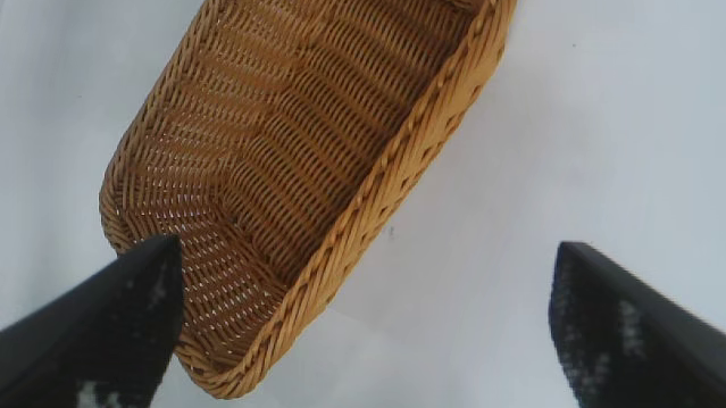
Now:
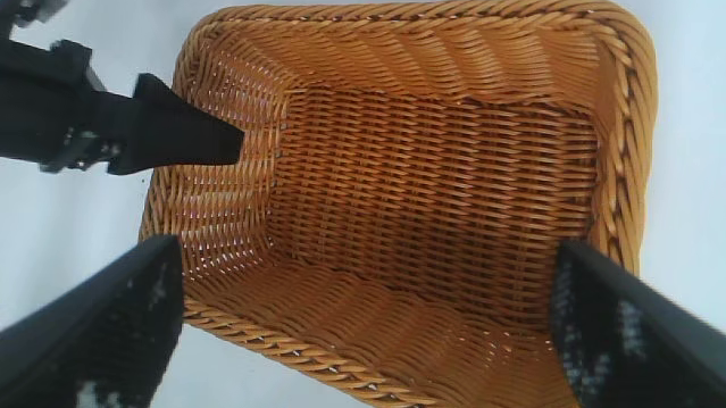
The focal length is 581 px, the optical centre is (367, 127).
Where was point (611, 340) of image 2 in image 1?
on the gripper
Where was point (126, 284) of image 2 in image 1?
on the gripper
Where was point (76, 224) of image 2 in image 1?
[77, 219]
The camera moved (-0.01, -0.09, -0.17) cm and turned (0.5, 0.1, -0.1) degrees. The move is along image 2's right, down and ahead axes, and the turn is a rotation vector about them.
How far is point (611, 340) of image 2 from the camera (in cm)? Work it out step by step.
In image 1: it moves with the camera, so can't triangulate
Depth ~ 9.7 cm
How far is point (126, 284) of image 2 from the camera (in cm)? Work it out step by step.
In image 1: it moves with the camera, so can't triangulate
Depth ~ 9.5 cm
